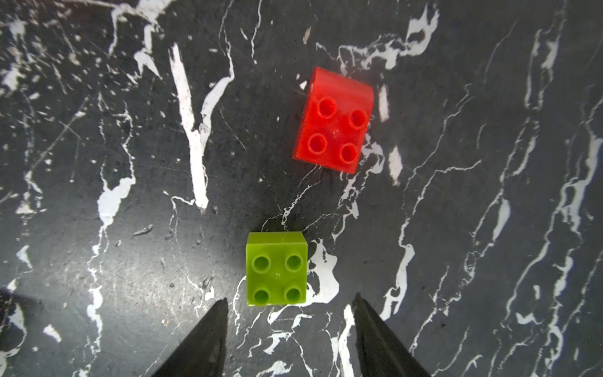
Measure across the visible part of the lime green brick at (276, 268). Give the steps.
Real size: about 3.1 cm
Edges: (246, 268), (306, 268)
Size in pixels = 306 - 246 = 60 px
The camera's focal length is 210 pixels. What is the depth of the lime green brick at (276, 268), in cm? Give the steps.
Distance from the camera = focal length * real size / size in pixels = 210 * 3.1 / 60 = 10.8 cm
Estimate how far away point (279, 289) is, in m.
0.109
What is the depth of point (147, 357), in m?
0.127
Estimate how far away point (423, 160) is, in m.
0.134
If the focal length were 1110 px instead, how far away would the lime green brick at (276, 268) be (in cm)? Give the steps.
Distance from the camera = focal length * real size / size in pixels = 1110 * 3.1 / 60 = 57.4 cm
